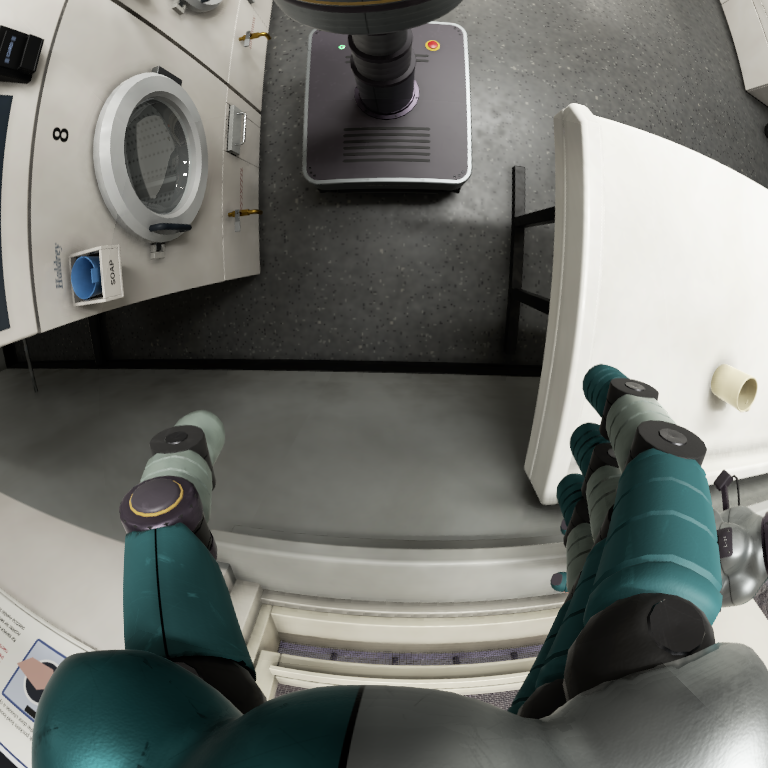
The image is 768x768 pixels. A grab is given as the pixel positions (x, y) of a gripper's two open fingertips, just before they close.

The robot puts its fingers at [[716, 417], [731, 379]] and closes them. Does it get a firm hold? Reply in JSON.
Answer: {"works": false, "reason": "finger_hits_object"}

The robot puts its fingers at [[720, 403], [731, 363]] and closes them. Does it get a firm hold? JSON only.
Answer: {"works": false, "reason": "slips"}

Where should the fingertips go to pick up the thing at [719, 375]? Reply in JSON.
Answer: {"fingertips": [[725, 405], [739, 367]]}

